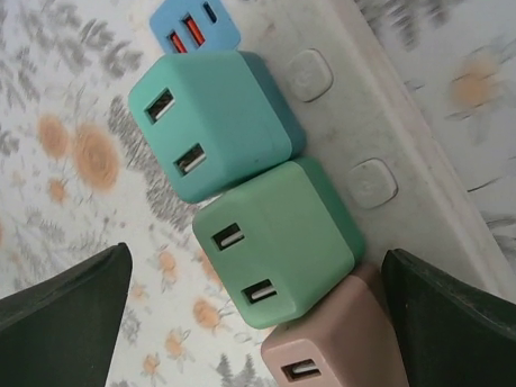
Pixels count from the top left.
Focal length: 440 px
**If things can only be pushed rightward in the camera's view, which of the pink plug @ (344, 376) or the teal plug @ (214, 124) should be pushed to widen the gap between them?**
the pink plug

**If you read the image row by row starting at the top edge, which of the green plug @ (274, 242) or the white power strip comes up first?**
the white power strip

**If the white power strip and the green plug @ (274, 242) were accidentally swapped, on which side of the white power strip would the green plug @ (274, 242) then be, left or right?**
right

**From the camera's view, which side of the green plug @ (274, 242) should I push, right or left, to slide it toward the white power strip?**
left

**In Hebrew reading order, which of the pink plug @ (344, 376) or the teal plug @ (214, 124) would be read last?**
the teal plug

